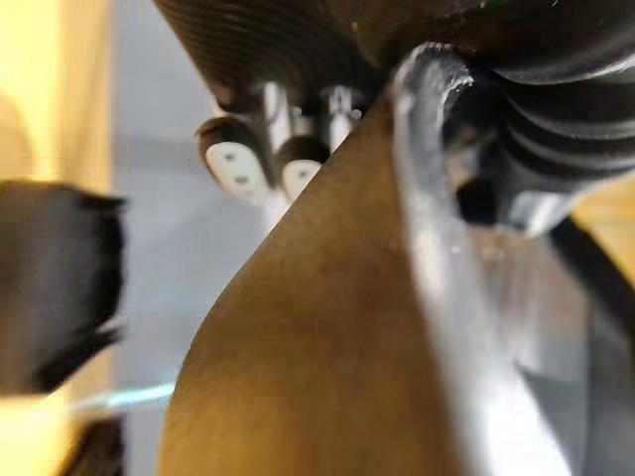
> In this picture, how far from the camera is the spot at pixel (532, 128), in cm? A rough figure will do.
6 cm.
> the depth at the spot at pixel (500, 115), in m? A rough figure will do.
0.07 m.
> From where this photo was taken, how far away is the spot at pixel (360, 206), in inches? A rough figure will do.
2 in.
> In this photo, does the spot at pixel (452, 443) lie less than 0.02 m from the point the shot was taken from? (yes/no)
No.
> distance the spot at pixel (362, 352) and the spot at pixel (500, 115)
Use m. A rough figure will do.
0.06 m.
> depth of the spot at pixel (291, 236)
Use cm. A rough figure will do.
6 cm.
